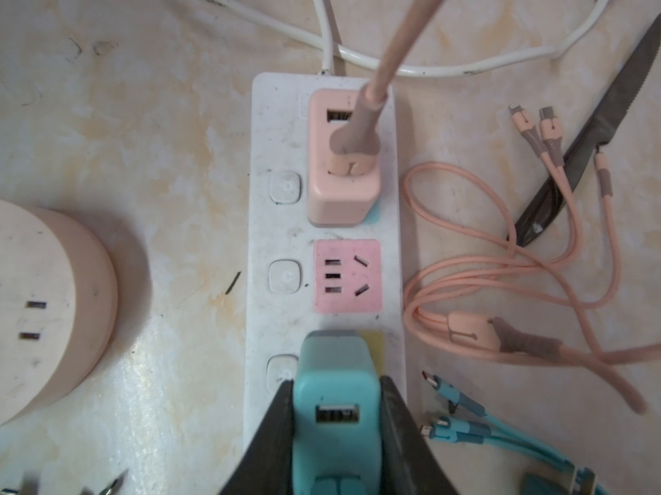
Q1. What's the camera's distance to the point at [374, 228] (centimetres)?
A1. About 14.3 cm.

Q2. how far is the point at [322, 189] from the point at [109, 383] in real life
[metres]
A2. About 0.155 m.

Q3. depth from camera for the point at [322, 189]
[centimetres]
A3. About 9.5 cm.

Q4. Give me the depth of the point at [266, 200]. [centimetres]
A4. About 14.0 cm.

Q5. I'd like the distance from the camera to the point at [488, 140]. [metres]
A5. About 0.185 m.

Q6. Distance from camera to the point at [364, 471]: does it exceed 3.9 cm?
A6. Yes.

